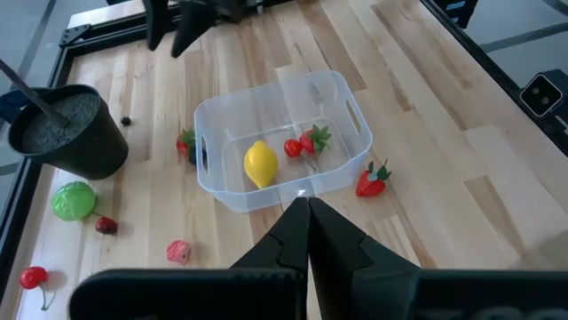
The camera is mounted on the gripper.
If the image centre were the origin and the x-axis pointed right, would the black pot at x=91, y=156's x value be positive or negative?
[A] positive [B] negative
[B] negative
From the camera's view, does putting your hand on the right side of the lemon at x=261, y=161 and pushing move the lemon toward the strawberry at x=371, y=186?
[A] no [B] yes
[A] no
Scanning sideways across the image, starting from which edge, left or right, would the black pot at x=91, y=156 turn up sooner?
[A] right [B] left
[B] left
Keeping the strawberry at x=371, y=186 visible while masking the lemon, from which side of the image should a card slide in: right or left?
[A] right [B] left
[B] left
